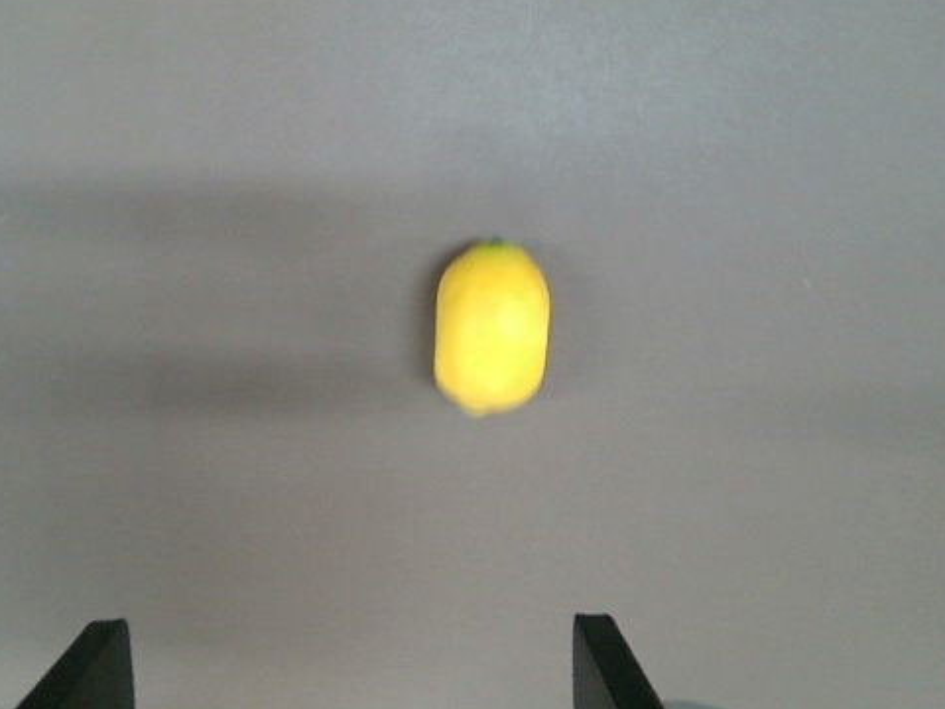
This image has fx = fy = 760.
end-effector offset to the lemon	right by 5.5 centimetres, up by 6.5 centimetres, forward by 20.8 centimetres
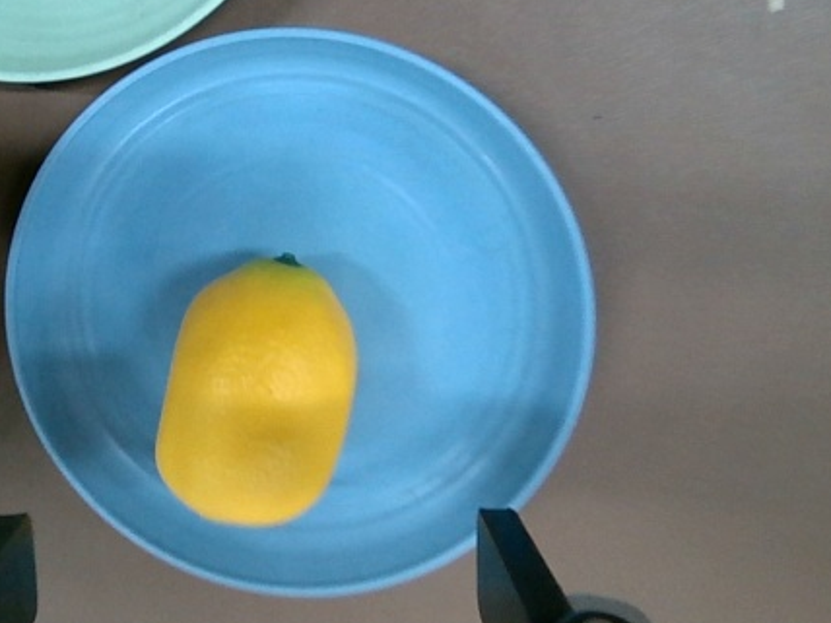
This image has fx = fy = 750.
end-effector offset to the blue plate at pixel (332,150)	right by 2.1 centimetres, up by 8.3 centimetres, forward by 9.8 centimetres
